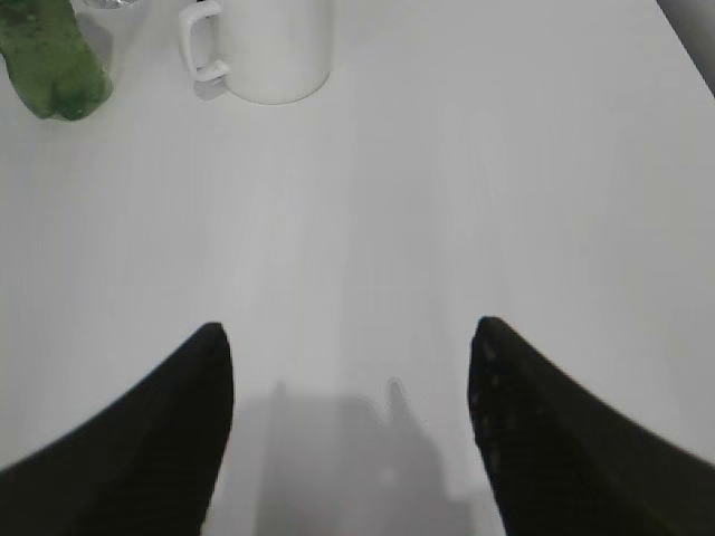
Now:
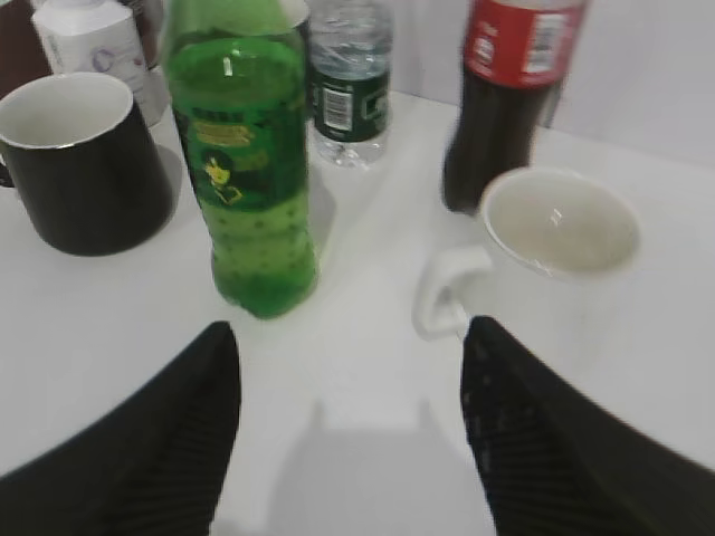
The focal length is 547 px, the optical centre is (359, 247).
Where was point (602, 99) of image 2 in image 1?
out of view
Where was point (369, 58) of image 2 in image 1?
out of view
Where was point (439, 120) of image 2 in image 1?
out of view
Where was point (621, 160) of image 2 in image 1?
out of view
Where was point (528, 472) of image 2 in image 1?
on the gripper
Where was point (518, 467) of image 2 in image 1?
on the gripper
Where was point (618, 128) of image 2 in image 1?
out of view
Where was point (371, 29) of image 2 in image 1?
out of view
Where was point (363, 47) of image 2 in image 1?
out of view
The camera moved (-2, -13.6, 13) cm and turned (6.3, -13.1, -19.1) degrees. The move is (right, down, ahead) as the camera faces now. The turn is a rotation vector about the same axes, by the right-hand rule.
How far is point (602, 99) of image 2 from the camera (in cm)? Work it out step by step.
Match in image 1: out of view, so can't triangulate
Depth ≈ 43.8 cm
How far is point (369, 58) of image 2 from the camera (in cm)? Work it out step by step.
Match in image 1: out of view, so can't triangulate
Depth ≈ 36.5 cm
